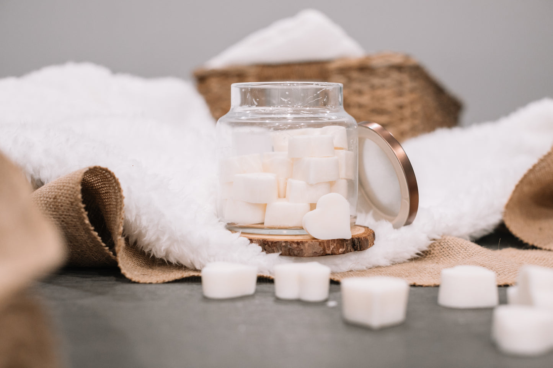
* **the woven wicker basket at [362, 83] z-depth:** 38 in.
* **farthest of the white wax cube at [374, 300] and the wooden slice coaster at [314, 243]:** The wooden slice coaster.
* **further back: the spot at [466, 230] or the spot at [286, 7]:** The spot at [286, 7].
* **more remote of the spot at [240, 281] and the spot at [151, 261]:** The spot at [151, 261].
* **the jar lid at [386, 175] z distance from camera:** 22 in.
